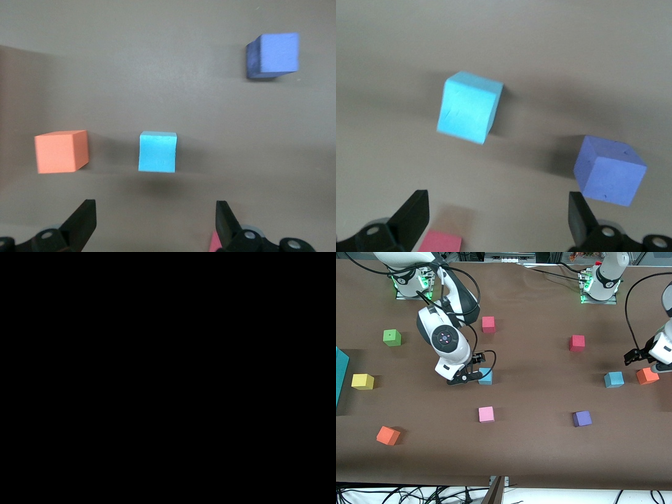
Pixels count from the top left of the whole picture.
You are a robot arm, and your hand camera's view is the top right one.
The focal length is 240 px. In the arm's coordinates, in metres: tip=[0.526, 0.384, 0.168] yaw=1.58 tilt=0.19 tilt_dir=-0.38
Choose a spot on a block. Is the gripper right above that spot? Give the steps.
Block: pixel (469, 107)
Going straight down, the gripper lands at: (516, 115)
Gap right in the picture ~ -0.051 m
Gap up in the picture ~ 0.028 m
Picture right, in the arm's axes = (cos(yaw), sin(yaw)) = (cos(1.58), sin(1.58)) = (-0.009, 1.000)
Picture up, in the arm's axes = (-sin(yaw), cos(yaw)) = (-1.000, -0.009)
Move = gap right * picture right + gap up * picture up = -0.051 * (-0.009, 1.000) + 0.028 * (-1.000, -0.009) = (-0.028, -0.051) m
Target = tip + move = (0.526, 0.384) + (-0.028, -0.051) = (0.498, 0.333) m
Distance to move = sqrt((-0.028)**2 + (-0.051)**2) = 0.058 m
Lined up (within 0.02 m)? 0.058 >= 0.02, so no
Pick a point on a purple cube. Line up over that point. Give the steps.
Purple cube: pixel (609, 171)
Going straight down, the gripper lands at: (516, 115)
Gap right in the picture ~ 0.113 m
Gap up in the picture ~ -0.048 m
Picture right, in the arm's axes = (cos(yaw), sin(yaw)) = (cos(1.58), sin(1.58)) = (-0.009, 1.000)
Picture up, in the arm's axes = (-sin(yaw), cos(yaw)) = (-1.000, -0.009)
Move = gap right * picture right + gap up * picture up = 0.113 * (-0.009, 1.000) + (-0.048) * (-1.000, -0.009) = (0.047, 0.113) m
Target = tip + move = (0.526, 0.384) + (0.047, 0.113) = (0.573, 0.497) m
Distance to move = sqrt(0.047**2 + 0.113**2) = 0.122 m
Lined up before moving (within 0.02 m)? 0.122 >= 0.02, so no
